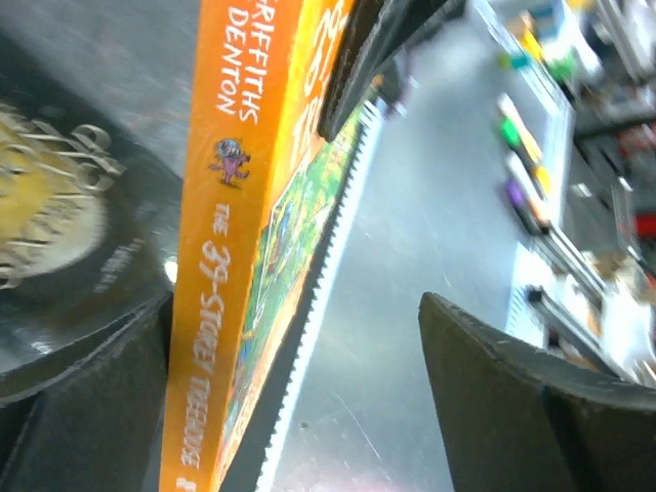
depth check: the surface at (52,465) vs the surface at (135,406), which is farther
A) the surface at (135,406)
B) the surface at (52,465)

A

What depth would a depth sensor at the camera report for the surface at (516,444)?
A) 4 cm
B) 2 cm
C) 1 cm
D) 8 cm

D

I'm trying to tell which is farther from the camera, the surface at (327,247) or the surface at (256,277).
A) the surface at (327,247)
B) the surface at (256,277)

A

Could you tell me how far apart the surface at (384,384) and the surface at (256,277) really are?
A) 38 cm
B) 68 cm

A

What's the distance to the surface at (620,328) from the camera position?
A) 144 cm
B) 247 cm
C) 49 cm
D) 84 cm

D

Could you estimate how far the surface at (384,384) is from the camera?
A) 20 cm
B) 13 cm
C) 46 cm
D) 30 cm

C

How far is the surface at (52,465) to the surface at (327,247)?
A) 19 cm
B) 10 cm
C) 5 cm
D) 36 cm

D

